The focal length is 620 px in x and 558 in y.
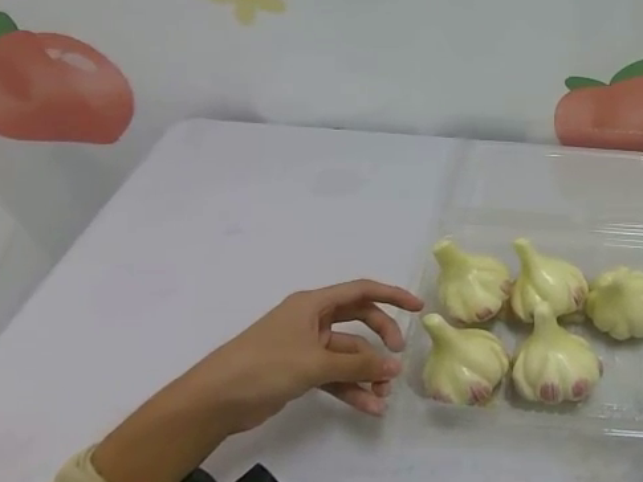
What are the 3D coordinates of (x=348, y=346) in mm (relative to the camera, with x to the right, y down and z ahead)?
(20, 80, 457)

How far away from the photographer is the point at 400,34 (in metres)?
0.558

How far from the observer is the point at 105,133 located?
0.774 m

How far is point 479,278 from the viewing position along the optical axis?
0.467 metres

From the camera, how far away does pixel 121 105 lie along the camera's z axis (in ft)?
2.442

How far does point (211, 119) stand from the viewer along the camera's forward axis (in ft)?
2.458

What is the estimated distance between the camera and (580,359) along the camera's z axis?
1.334ft

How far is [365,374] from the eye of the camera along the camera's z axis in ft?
1.368

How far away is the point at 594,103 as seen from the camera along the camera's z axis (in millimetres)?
554

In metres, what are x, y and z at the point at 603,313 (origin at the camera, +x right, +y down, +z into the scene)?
(0.205, 0.065, 0.439)

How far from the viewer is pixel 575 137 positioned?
591mm
